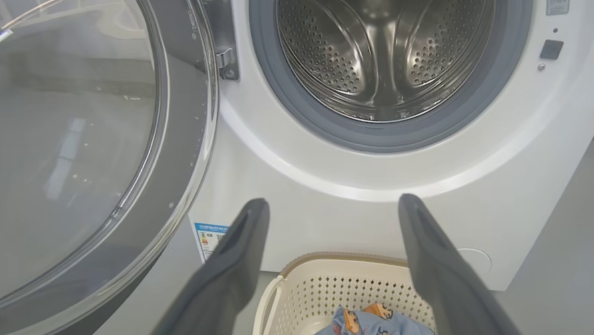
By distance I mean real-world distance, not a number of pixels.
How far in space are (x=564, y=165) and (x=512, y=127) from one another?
0.10 metres

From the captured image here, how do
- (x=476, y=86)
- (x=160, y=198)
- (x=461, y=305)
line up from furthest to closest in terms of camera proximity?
(x=476, y=86) > (x=160, y=198) > (x=461, y=305)

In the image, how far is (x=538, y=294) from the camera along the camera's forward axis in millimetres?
595

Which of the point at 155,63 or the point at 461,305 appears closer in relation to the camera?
the point at 461,305

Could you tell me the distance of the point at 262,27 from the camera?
0.39 meters

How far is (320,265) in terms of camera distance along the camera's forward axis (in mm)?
517

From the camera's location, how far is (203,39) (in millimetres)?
258

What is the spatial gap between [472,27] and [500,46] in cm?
4.9

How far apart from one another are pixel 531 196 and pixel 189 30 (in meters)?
0.49

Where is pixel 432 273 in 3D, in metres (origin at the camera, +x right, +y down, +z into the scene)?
(0.033, 0.026, 0.080)

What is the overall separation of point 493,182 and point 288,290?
33.3 centimetres

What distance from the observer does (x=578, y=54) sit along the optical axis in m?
0.34

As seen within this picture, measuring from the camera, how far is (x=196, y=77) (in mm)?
284

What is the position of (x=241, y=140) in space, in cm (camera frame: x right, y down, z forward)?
(-7.6, -3.8, 46.2)

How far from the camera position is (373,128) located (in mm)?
462

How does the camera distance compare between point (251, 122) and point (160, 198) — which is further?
point (251, 122)

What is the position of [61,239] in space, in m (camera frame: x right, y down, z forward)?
(-0.178, 0.054, 0.272)

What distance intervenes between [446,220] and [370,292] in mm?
168

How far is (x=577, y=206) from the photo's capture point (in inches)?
31.34

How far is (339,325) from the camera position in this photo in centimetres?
48.9

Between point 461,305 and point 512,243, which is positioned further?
point 512,243

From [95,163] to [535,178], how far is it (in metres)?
0.52

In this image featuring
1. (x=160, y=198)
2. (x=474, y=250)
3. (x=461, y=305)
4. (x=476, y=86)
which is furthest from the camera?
(x=474, y=250)
